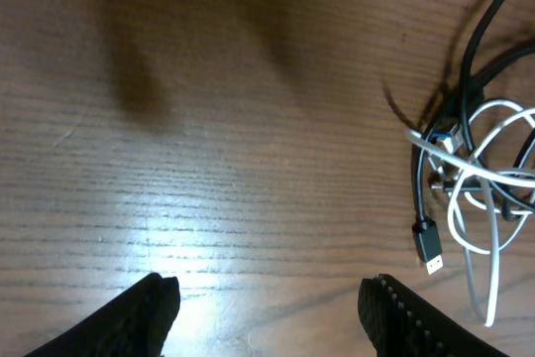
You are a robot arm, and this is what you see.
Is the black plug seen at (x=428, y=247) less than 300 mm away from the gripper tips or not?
Yep
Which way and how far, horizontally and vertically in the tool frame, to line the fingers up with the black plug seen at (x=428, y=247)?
105 mm to the right; 61 mm down
